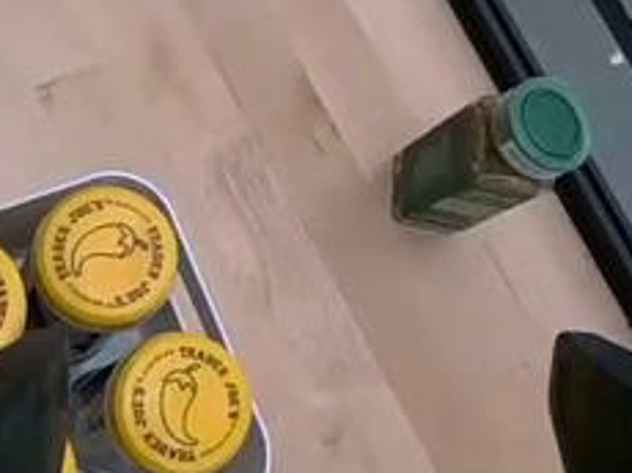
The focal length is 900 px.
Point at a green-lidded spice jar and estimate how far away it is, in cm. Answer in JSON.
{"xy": [493, 155], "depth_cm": 40.3}
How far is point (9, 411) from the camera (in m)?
0.083
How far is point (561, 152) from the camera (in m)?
0.392
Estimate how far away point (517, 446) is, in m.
0.467
